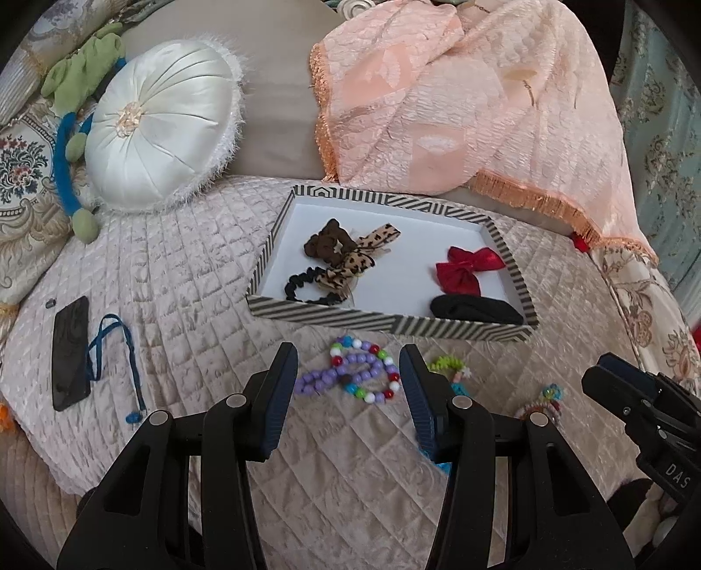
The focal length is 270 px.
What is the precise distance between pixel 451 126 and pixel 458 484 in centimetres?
50.8

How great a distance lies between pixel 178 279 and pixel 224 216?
143 mm

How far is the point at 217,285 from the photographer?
0.303 m

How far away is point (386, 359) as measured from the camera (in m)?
0.252

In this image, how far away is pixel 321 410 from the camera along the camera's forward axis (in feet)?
0.708

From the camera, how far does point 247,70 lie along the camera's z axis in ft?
1.218

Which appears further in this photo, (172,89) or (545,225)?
(545,225)

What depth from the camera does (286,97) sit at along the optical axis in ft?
1.387

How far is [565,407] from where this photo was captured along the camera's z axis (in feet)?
0.719

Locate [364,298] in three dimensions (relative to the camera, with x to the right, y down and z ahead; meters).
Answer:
(0.019, 0.012, 0.305)

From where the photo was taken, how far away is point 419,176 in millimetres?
454

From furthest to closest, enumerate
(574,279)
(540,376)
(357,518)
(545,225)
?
1. (545,225)
2. (574,279)
3. (540,376)
4. (357,518)

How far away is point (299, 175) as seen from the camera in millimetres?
533

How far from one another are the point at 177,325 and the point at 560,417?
44.1 cm

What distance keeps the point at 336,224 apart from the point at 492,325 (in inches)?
8.52

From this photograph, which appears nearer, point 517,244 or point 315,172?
point 517,244

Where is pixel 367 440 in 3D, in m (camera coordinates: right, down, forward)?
(0.017, 0.128, 0.200)
